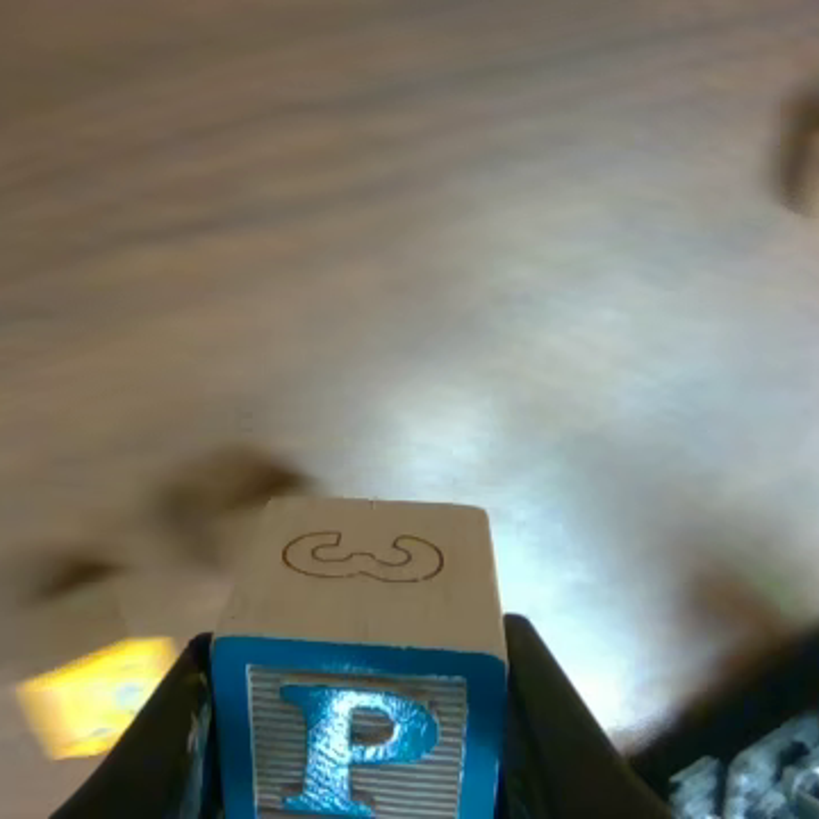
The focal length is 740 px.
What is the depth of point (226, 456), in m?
0.21
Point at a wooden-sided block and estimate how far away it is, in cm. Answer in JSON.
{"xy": [360, 633], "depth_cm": 7.4}
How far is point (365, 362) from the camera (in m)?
0.21
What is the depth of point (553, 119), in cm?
20.8
